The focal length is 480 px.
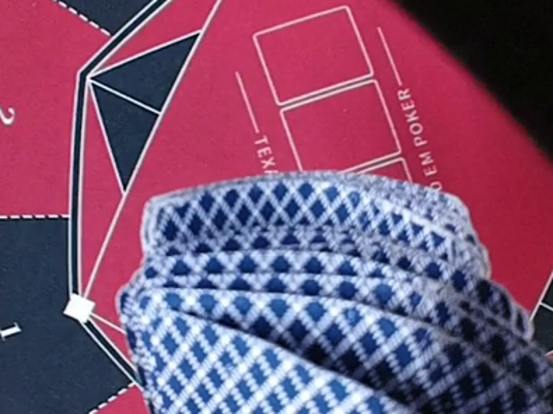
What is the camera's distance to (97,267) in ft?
0.70

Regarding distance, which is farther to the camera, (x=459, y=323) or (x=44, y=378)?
(x=44, y=378)

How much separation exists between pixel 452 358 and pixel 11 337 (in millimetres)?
237

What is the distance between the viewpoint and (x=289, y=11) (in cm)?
20.5

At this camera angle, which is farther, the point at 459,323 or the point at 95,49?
the point at 95,49

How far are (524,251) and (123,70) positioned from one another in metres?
0.21

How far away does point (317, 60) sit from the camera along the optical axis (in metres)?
0.20

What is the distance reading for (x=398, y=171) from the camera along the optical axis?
0.21 m

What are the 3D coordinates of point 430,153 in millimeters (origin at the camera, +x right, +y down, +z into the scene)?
(69, -24, 206)

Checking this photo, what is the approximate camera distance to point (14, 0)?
8.17 inches

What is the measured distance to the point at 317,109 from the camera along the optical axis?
0.678 ft

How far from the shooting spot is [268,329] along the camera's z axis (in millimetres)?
54

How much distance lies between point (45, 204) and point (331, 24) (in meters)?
0.16

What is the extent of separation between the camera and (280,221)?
0.06 meters

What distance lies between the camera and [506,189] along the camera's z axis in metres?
0.21

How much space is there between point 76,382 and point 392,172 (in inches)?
7.33

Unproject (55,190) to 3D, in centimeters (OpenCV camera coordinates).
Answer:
(-10.6, -0.8, 21.2)

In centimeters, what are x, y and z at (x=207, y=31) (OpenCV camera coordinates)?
(-3.2, -8.0, 20.6)

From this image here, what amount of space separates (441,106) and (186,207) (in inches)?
6.72

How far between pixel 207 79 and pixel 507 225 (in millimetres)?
155
